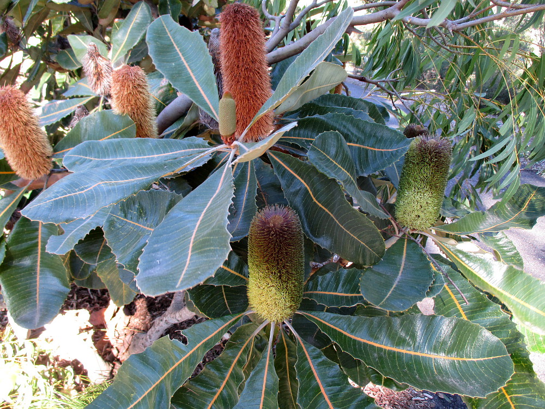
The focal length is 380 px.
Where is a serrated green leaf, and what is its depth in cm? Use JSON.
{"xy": [423, 350], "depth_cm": 39.7}
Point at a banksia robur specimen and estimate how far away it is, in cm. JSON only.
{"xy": [246, 68], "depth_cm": 42.3}
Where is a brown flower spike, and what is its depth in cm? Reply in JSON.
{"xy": [134, 99], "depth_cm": 49.4}
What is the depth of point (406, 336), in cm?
40.7
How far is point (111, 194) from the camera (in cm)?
39.2
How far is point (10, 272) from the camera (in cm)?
55.0
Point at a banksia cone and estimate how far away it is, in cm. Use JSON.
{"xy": [275, 263], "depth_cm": 40.8}
